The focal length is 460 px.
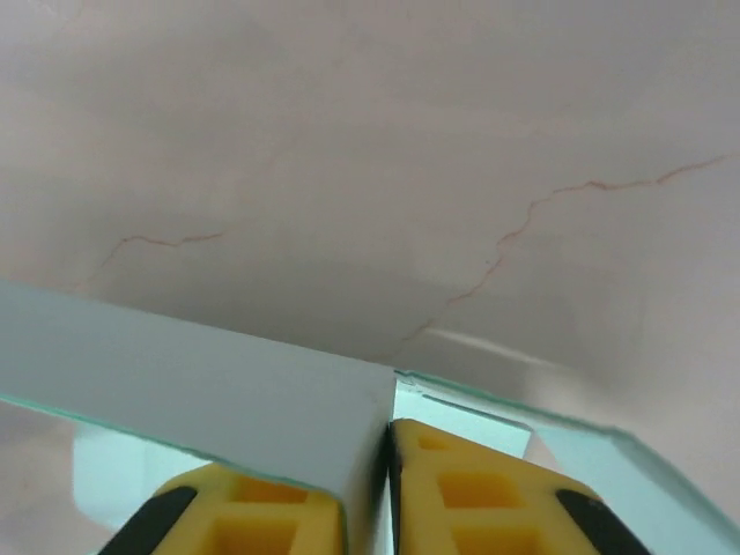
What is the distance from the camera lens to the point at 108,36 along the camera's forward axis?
0.27 metres

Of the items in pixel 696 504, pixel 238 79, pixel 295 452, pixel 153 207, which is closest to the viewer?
pixel 295 452

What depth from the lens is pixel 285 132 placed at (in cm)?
23.6

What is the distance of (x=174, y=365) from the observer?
0.336ft

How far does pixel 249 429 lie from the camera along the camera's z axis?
81 millimetres

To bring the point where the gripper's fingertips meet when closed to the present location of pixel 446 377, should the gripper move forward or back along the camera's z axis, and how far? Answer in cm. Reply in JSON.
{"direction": "forward", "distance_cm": 12.1}

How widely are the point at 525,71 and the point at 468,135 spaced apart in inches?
1.41

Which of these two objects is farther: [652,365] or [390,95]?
[390,95]

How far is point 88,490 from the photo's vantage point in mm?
289

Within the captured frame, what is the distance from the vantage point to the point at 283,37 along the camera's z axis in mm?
234

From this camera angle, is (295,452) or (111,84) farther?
(111,84)

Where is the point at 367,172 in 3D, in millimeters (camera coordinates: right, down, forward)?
(0, -51, 223)

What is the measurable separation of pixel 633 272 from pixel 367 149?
131mm

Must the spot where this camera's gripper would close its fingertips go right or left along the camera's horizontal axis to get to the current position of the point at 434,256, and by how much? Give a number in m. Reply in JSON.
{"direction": "right", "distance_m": 0.030}

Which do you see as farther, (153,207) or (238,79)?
(153,207)

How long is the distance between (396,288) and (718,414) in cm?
14.2

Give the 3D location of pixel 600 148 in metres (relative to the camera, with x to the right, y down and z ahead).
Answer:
(0.098, -0.054, 0.190)

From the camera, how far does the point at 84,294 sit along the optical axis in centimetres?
28.5

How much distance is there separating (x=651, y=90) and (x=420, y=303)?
131mm

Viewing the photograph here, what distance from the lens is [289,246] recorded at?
23.8cm

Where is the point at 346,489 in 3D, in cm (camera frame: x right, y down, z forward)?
(-0.3, 3.0, 6.5)

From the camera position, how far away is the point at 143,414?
3.32 inches

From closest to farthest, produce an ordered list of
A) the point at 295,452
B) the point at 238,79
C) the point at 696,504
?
the point at 295,452
the point at 696,504
the point at 238,79

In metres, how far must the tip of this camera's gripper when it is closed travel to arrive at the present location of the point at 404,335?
0.13

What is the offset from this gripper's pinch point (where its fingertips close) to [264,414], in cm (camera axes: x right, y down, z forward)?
(-2.1, -0.8, -0.8)
